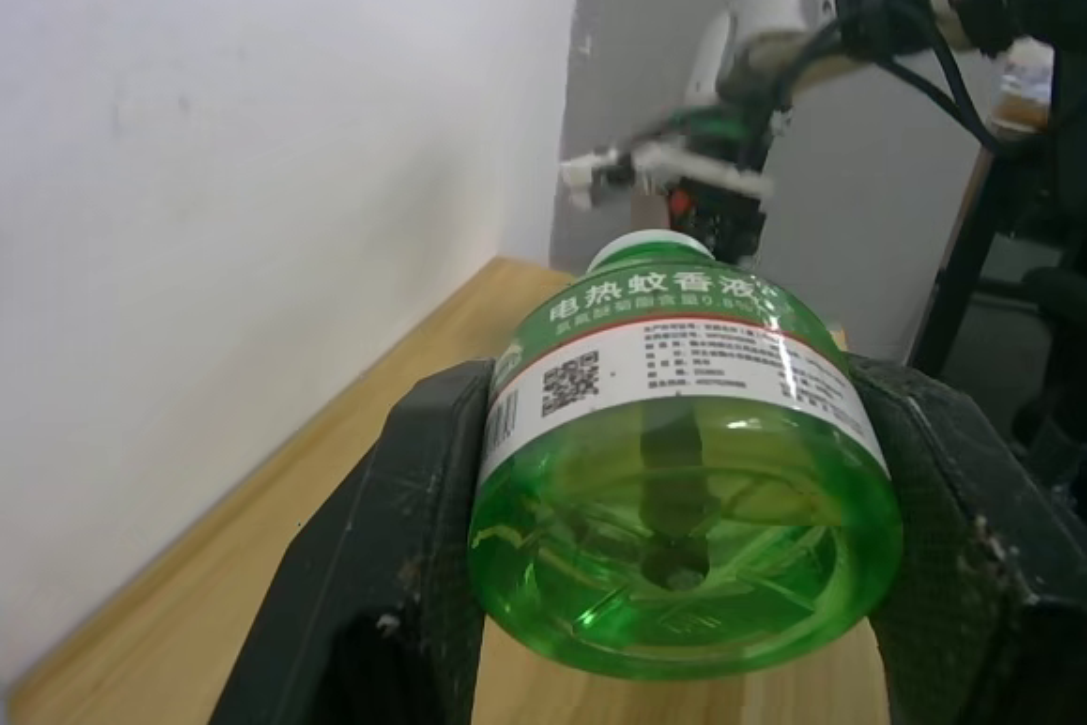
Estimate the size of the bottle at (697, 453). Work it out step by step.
True size ≈ 4.7 cm
Endpoints: (664, 676), (726, 267)
Apparent size = √((726 - 664)² + (676 - 267)²) = 414 px
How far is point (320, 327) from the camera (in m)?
0.38
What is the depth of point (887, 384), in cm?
7.9
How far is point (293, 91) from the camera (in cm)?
33.3
